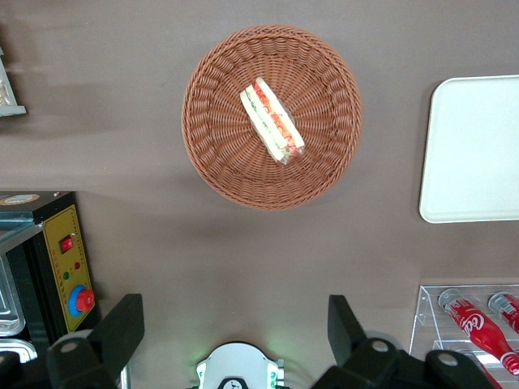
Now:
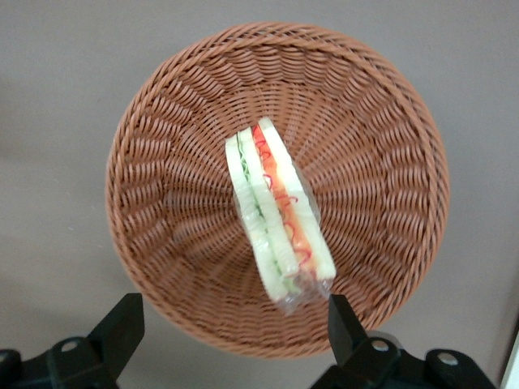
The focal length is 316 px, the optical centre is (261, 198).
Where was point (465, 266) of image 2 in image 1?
[386, 142]
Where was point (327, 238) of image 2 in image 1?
[304, 138]
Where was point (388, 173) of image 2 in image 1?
[331, 95]
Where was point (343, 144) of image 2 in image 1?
[303, 84]
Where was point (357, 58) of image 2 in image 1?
[300, 38]
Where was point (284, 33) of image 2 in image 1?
[261, 31]
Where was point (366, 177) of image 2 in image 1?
[319, 101]
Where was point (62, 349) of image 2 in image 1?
on the gripper
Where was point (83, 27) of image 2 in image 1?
[147, 44]
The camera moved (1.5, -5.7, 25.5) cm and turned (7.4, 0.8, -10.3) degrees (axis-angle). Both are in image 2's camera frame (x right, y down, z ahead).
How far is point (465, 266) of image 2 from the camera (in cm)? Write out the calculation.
In image 1: (386, 142)
Lens distortion: small
With the camera's turn undone = (386, 142) rotated by (-7.4, -0.8, 10.3) degrees = (384, 206)
Parallax in x = 384 − 465 = -81 px
Pixels from centre = 384 − 261 = 123 px
Depth = (focal length × move right − pixels from centre × move ahead) ÷ parallax = (316 × 1.5 − 123 × 25.5) ÷ (-81) = (474 − 3136.5) ÷ (-81) = -2662.5 ÷ (-81) = 32.9 cm
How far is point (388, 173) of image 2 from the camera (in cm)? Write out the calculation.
In image 1: (331, 95)
Lens distortion: small
With the camera's turn undone = (331, 95) rotated by (-7.4, -0.8, 10.3) degrees = (337, 152)
Parallax in x = 337 − 388 = -51 px
Pixels from centre = 337 − 261 = 76 px
Depth = (focal length × move right − pixels from centre × move ahead) ÷ parallax = (316 × 1.5 − 76 × 25.5) ÷ (-51) = (474 − 1938) ÷ (-51) = -1464 ÷ (-51) = 28.7 cm
